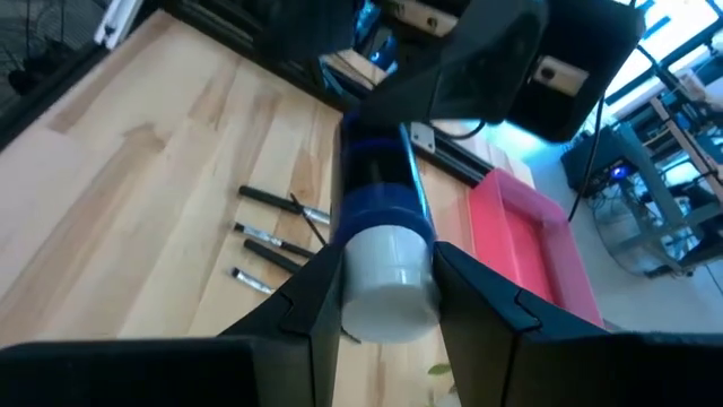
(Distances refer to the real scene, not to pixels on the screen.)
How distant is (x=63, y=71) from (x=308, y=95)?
0.958 feet

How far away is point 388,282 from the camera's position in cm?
8.7

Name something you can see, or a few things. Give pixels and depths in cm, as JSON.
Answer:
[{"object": "blue paint bottle", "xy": [379, 193], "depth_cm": 11.1}]

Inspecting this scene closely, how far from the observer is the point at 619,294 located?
2711 mm

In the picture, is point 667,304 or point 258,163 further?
point 667,304

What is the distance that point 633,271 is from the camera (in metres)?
3.076

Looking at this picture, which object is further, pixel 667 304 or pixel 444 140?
pixel 667 304

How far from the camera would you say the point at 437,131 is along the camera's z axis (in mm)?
669

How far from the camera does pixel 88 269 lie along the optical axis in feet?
0.934

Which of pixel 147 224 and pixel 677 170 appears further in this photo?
pixel 677 170

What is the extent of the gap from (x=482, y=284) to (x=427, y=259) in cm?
2.2

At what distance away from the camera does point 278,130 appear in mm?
479

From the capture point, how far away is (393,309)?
0.091 meters

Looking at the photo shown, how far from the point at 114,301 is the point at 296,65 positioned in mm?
389

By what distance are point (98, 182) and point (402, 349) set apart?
34.2 cm

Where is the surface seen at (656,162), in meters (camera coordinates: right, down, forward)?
(2.637, -0.355, 3.215)

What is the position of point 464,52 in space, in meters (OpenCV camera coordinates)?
(0.042, -0.058, 0.143)

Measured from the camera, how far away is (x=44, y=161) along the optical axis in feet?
1.006
